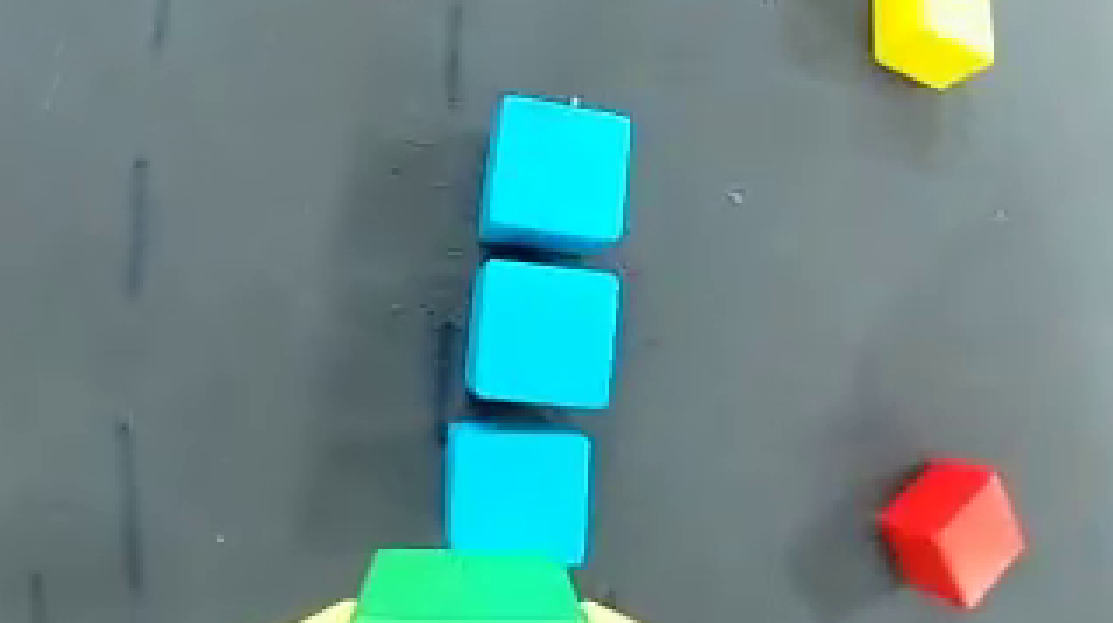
**Question:** One statement says the yellow cube at pixel (929, 1) is right of the image centre; another says it is left. Which should be rejected, the second or the first?
**Answer:** the second

**Question:** Suppose someone rolled the blue cube at pixel (554, 194) directly at the yellow cube at pixel (929, 1). Would it head toward the right or left of the photo?
**Answer:** right

